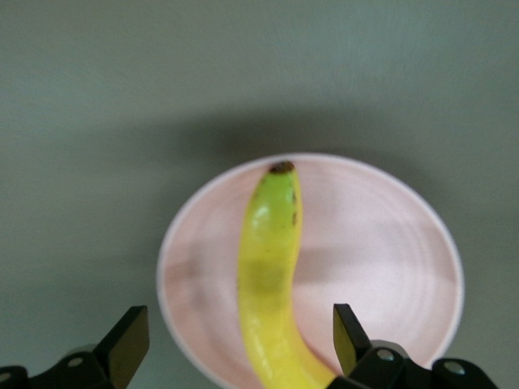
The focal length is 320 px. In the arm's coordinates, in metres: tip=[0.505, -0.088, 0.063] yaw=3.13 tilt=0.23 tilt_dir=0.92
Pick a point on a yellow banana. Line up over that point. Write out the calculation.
Yellow banana: pixel (270, 275)
Going straight down, the gripper lands at: (250, 275)
Error right in the picture: about 0.012 m
Error up in the picture: about 0.000 m
Picture right, in the arm's axes = (cos(yaw), sin(yaw)) = (cos(3.13), sin(3.13)) = (-1.000, 0.012)
Picture up, in the arm's axes = (-sin(yaw), cos(yaw)) = (-0.012, -1.000)
Move = error right * picture right + error up * picture up = 0.012 * (-1.000, 0.012) + 0.000 * (-0.012, -1.000) = (-0.012, 0.000) m
Goal = tip + move = (0.505, -0.088) + (-0.012, 0.000) = (0.493, -0.088) m
Length of the move = sqrt((-0.012)^2 + 0.000^2) = 0.012 m
Lined up before moving (within 0.02 m)? 0.012 < 0.02, so yes
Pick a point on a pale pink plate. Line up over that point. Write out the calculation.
Pale pink plate: pixel (381, 251)
Going straight down, the gripper lands at: (250, 275)
Error right in the picture: about 0.084 m
Error up in the picture: about 0.007 m
Picture right, in the arm's axes = (cos(yaw), sin(yaw)) = (cos(3.13), sin(3.13)) = (-1.000, 0.012)
Picture up, in the arm's axes = (-sin(yaw), cos(yaw)) = (-0.012, -1.000)
Move = error right * picture right + error up * picture up = 0.084 * (-1.000, 0.012) + 0.007 * (-0.012, -1.000) = (-0.084, -0.006) m
Goal = tip + move = (0.505, -0.088) + (-0.084, -0.006) = (0.421, -0.094) m
Length of the move = sqrt((-0.084)^2 + (-0.006)^2) = 0.084 m
Lined up before moving (within 0.02 m)? 0.084 >= 0.02, so no
